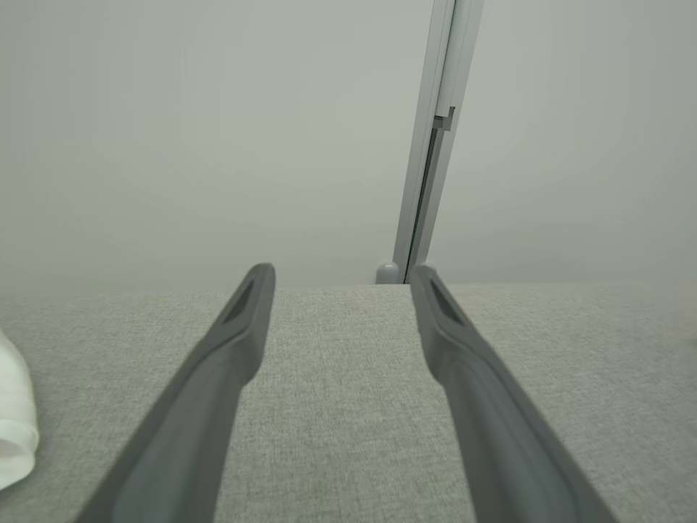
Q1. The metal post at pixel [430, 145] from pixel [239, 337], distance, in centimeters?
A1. I get 52.6 cm.

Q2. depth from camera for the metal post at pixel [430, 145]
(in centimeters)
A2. That's 54.3 cm.

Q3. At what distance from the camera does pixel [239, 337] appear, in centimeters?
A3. The camera is 7.7 cm from pixel [239, 337].

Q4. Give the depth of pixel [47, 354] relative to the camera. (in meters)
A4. Its depth is about 0.215 m.

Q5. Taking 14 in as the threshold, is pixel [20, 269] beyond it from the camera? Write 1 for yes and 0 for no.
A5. 1

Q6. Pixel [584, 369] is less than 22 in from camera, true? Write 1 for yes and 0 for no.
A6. 1

